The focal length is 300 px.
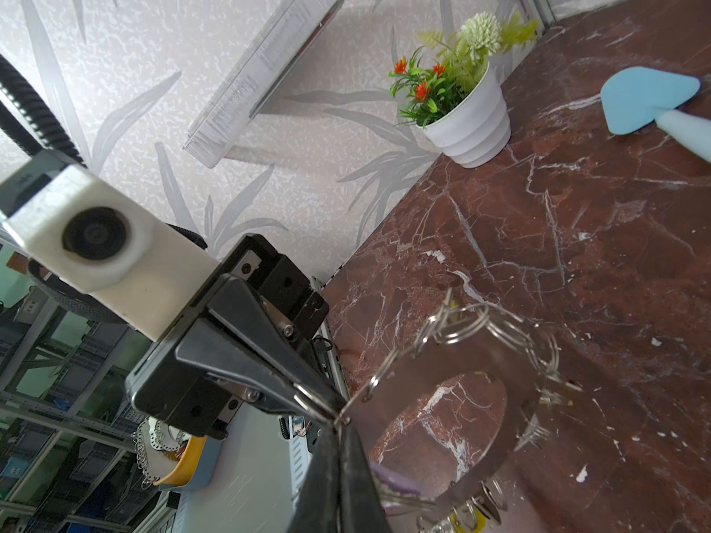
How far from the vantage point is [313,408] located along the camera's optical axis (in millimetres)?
108

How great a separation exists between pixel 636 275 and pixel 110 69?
81.2 cm

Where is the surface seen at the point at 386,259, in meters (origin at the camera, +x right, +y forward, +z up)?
(0.057, 0.589, 0.012)

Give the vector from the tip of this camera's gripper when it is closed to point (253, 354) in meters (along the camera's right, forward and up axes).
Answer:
(-0.036, 0.033, 0.016)

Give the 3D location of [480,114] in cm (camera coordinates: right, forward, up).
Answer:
(18.6, 46.8, 21.4)

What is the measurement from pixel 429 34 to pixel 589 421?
0.469 metres

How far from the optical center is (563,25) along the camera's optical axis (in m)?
0.591

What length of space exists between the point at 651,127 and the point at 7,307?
330.2 cm

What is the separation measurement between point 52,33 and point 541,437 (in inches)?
34.26

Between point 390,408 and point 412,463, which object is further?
point 412,463

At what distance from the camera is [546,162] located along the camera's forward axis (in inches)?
17.16

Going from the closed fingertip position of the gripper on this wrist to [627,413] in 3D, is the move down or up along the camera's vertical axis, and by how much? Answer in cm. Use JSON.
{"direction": "down", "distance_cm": 5.4}

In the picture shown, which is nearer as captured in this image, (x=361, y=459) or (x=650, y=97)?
(x=361, y=459)

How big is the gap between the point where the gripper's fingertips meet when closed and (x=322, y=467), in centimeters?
2.1

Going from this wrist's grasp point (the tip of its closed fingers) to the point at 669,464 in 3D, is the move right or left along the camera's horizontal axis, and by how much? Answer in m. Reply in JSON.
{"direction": "right", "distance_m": 0.218}

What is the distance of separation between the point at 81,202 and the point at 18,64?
2.297ft

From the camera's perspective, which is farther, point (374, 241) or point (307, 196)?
point (307, 196)

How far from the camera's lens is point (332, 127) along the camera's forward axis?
660 millimetres

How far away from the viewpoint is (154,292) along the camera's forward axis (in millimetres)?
139

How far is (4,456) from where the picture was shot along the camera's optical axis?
2.127m

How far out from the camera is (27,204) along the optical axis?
93 millimetres

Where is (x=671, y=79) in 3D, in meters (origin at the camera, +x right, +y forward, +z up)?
(0.345, 0.357, 0.192)

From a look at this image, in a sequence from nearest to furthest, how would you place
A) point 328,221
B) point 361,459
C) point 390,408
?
point 361,459, point 390,408, point 328,221

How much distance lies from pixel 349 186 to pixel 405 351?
2.130 feet

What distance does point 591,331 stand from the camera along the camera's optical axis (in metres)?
0.289

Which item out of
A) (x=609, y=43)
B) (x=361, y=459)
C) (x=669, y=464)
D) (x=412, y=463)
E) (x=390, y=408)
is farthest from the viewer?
(x=609, y=43)

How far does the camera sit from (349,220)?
758 mm
